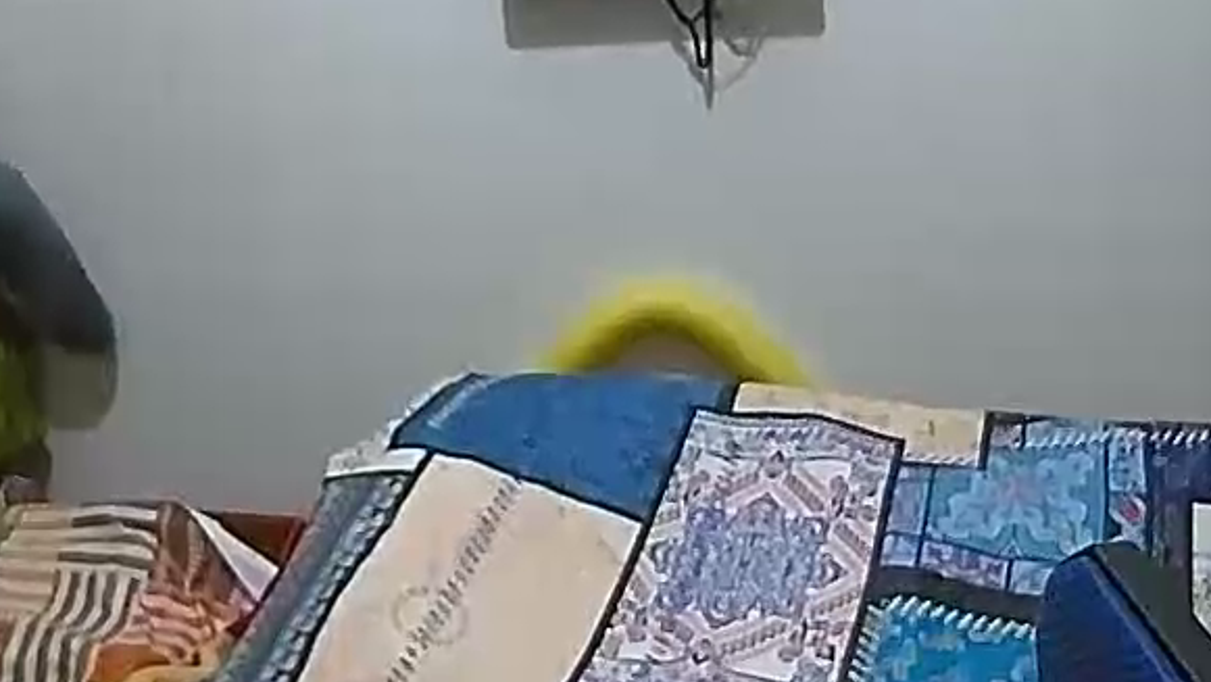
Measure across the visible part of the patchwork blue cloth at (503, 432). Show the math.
True size ~ 21.4 cm
Edge pixels: (403, 424), (677, 448)
Apparent size = sqrt((677 - 403)**2 + (448 - 424)**2) = 275 px
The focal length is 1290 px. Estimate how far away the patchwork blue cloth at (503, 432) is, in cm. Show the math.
Distance = focal length * true size / apparent size = 1290 * 21.4 / 275 = 100.4 cm
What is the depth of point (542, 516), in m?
0.910
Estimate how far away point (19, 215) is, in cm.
179.8
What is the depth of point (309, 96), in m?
1.796
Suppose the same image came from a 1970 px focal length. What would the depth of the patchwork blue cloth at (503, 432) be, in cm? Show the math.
Distance = focal length * true size / apparent size = 1970 * 21.4 / 275 = 153.3 cm
